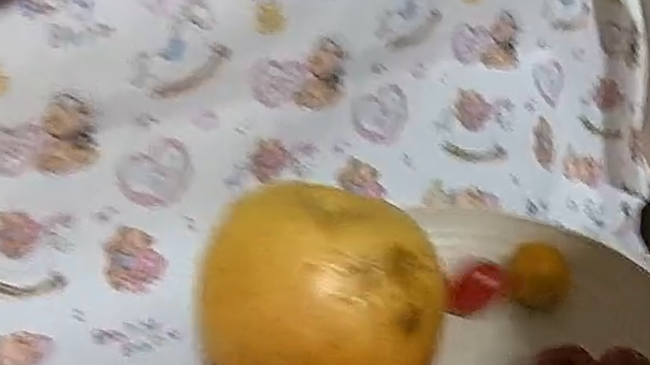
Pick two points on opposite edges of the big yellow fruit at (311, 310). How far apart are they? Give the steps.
Real size ≈ 7.8 cm
Opposite edges: (200, 283), (437, 342)
Size in pixels = sqrt((437 - 200)^2 + (342 - 283)^2) = 244 px
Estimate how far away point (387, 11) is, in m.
0.327
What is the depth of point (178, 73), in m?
0.280
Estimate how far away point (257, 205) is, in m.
0.214
